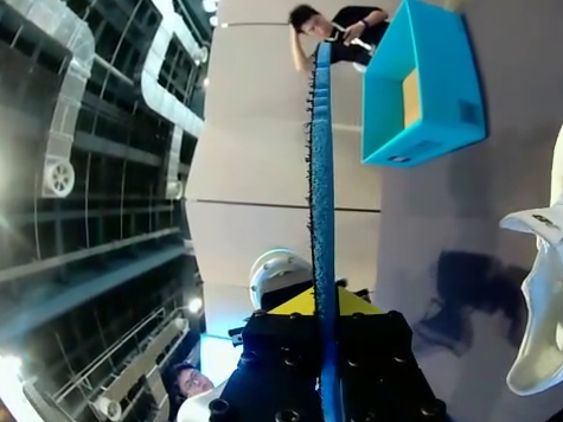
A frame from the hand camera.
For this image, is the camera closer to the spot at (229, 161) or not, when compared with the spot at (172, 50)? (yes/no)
yes
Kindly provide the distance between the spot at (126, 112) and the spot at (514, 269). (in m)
around 6.18 m
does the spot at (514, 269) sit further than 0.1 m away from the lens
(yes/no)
yes
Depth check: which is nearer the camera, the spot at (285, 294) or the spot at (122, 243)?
the spot at (285, 294)
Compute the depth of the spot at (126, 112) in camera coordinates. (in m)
around 4.49 m
